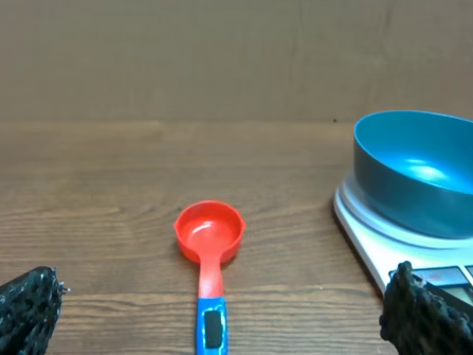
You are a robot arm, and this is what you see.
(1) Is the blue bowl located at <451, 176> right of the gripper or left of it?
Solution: For the blue bowl located at <451, 176>, it's right.
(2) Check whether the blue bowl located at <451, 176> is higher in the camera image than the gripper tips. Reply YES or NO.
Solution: YES.
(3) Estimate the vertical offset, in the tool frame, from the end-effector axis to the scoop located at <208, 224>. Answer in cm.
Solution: The up/down offset of the scoop located at <208, 224> from the tool axis, in the gripper's frame, is 13.8 centimetres down.
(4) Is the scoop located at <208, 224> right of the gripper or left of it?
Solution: For the scoop located at <208, 224>, it's left.
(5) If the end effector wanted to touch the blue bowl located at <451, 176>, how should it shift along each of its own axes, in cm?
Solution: Move the gripper 25.4 centimetres to the right, 11.0 centimetres down and 27.2 centimetres forward.
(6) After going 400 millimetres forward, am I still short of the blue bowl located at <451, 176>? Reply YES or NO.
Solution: NO
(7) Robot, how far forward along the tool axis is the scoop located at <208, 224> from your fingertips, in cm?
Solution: I'd say 22.1 centimetres.
